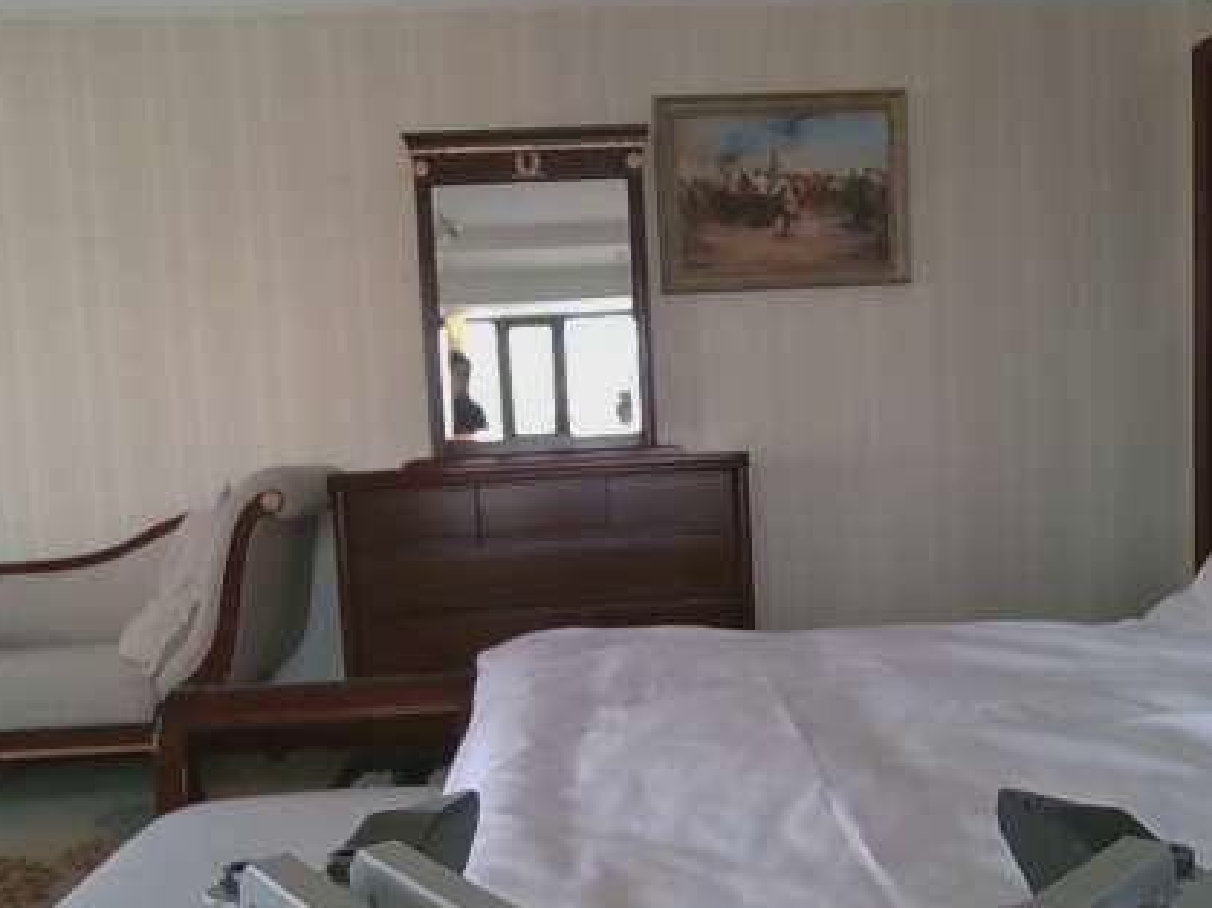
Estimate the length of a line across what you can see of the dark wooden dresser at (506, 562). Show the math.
Physical size ~ 114.1 cm
Opposite edges: (341, 571), (751, 549)
Size in the image = sqrt((751 - 341)**2 + (571 - 549)**2) = 411 px
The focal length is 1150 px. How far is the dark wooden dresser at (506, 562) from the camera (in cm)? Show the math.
Depth = focal length * physical size / size in the image = 1150 * 114.1 / 411 = 319.3 cm
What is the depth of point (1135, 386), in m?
3.769
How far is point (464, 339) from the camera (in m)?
3.537
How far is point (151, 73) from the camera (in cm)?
341.6
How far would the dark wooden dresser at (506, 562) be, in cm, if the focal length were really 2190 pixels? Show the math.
Depth = focal length * physical size / size in the image = 2190 * 114.1 / 411 = 608.0 cm
